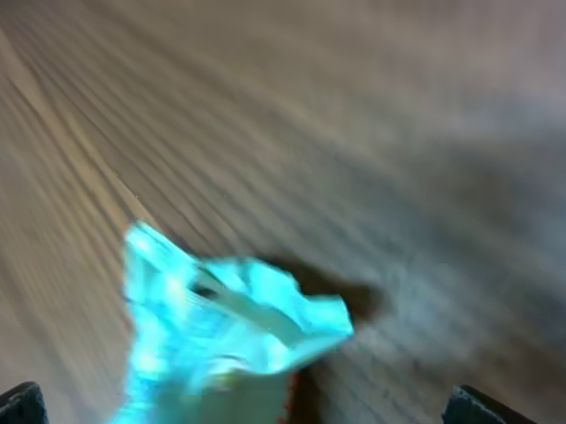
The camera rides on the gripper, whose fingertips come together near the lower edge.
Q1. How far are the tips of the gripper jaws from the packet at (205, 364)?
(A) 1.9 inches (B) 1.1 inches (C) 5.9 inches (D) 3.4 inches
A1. B

